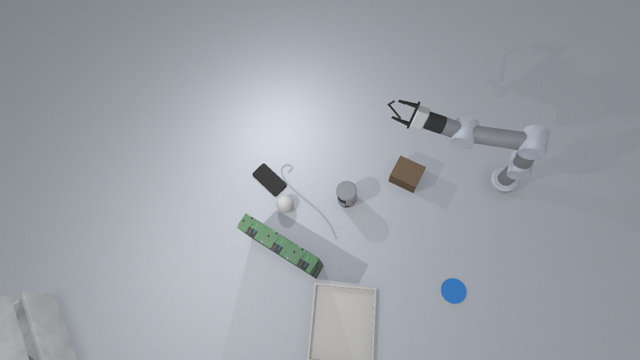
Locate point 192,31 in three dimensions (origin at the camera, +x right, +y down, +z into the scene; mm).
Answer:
(-607, -706, 1764)

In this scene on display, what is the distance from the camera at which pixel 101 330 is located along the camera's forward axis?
134.4 centimetres

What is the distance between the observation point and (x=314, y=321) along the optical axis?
4.232 feet

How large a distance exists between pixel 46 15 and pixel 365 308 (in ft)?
6.876

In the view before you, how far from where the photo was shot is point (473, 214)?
1367mm

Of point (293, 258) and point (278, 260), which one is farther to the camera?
point (278, 260)

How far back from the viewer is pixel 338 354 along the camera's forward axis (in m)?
1.249

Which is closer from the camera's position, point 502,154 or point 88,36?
point 502,154

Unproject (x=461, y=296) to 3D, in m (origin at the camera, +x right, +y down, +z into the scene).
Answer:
(0.488, 0.400, 1.275)

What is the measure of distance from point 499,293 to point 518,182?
40.8 cm

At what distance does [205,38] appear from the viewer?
5.724 feet

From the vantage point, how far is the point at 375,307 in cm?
127.7

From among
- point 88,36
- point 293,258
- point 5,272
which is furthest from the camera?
point 88,36

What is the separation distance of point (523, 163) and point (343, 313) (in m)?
0.773

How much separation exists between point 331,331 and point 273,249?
36.5 centimetres

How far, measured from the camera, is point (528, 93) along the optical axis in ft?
4.949

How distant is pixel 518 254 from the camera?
1.307m
